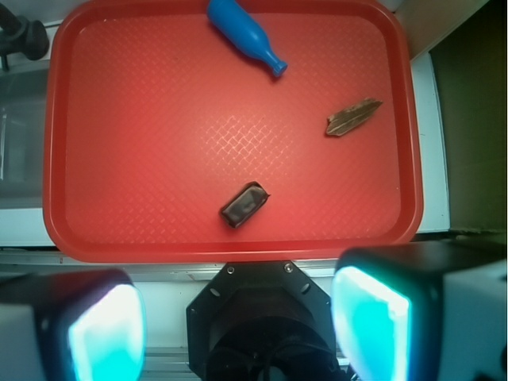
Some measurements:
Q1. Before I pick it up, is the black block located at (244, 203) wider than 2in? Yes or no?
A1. No.

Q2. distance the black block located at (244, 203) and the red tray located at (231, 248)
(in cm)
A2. 6.0cm.

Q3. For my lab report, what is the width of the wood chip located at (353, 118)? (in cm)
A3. 2.3cm.

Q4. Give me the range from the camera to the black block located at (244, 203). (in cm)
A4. 24.0cm.

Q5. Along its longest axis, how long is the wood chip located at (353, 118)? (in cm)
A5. 7.0cm.

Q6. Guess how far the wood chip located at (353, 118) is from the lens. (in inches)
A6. 11.2in.

